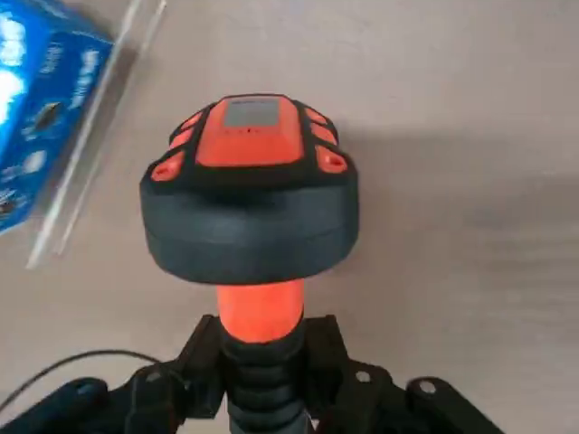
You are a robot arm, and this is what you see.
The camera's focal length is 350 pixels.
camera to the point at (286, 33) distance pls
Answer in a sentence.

In camera coordinates, the point at (286, 33) has a depth of 255 millimeters.

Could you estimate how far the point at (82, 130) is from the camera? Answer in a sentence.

The depth of the point at (82, 130) is 284 millimeters.

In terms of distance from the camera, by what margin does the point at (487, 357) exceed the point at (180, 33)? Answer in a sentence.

From the camera, the point at (487, 357) is more distant than the point at (180, 33) by 68 millimeters.

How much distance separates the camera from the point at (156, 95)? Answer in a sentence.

The camera sees the point at (156, 95) at a depth of 283 millimeters.

